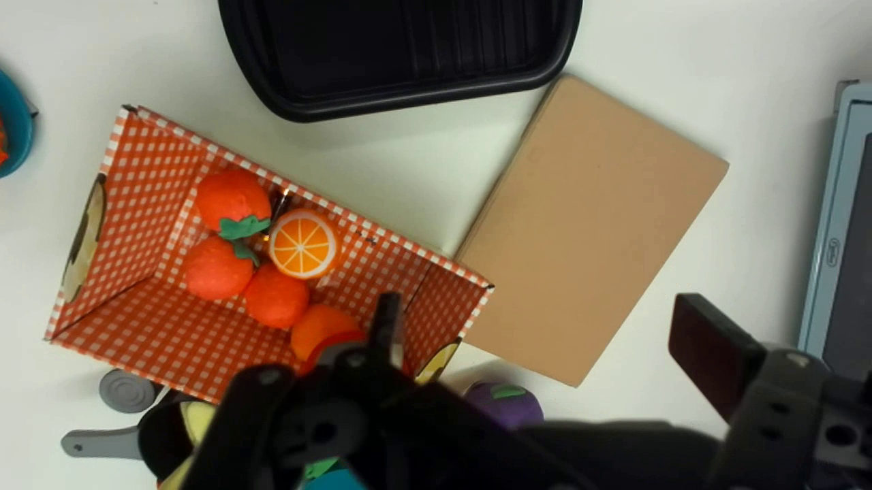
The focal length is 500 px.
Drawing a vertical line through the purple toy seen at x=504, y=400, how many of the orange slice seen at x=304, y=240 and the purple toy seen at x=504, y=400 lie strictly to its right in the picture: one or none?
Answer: none
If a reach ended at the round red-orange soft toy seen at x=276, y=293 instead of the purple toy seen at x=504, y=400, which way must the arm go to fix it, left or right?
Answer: right
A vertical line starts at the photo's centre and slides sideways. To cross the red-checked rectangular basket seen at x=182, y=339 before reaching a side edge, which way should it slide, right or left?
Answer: left
